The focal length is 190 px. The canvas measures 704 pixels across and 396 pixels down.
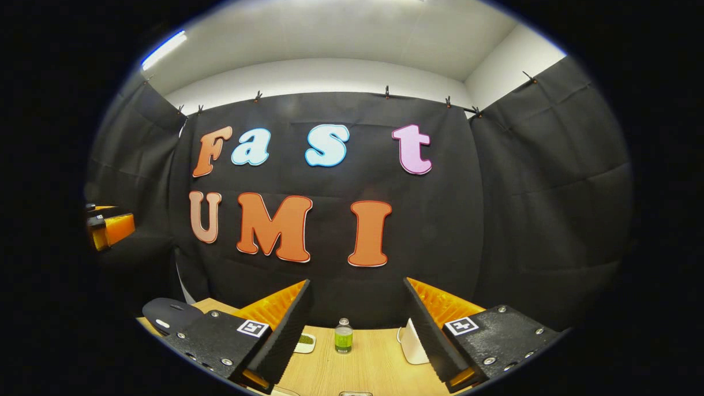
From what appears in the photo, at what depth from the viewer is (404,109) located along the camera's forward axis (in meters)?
0.897

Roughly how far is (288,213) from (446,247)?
718 mm

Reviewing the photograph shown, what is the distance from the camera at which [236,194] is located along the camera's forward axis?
30.00 inches

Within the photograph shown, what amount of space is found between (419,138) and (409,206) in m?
0.402

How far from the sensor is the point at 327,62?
1449mm

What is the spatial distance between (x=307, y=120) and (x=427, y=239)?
33.92 inches

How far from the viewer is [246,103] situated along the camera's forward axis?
2.832ft

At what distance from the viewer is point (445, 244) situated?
73.9cm

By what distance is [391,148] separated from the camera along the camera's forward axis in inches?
32.79

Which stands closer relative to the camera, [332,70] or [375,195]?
[375,195]

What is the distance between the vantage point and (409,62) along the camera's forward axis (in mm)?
1547

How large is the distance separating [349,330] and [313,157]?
792 millimetres

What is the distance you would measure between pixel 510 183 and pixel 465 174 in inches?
10.30

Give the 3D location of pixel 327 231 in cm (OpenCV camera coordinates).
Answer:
(-10.1, 15.4, 74.6)

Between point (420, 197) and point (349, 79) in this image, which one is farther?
point (349, 79)

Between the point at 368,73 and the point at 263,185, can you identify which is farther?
the point at 368,73

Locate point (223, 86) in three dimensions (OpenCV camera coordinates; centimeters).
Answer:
(-141.9, -138.2, 126.6)

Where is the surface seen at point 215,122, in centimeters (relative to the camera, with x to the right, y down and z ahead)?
(-85.8, -53.5, 82.8)

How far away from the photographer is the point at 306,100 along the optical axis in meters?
0.875

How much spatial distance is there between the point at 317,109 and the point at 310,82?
3.172 ft

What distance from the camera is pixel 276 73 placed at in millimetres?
1385
